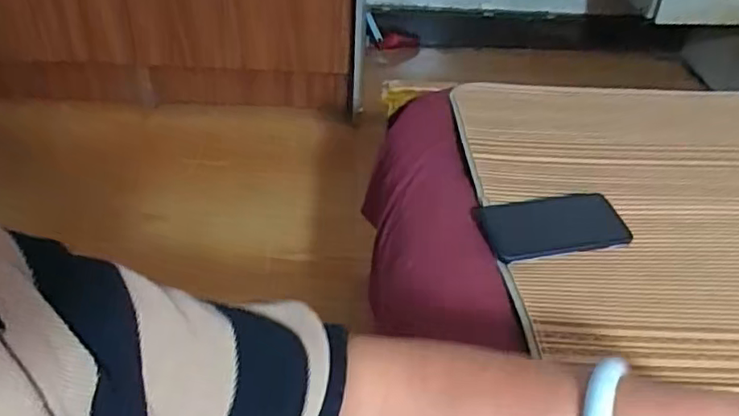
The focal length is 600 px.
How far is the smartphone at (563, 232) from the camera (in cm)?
67.2
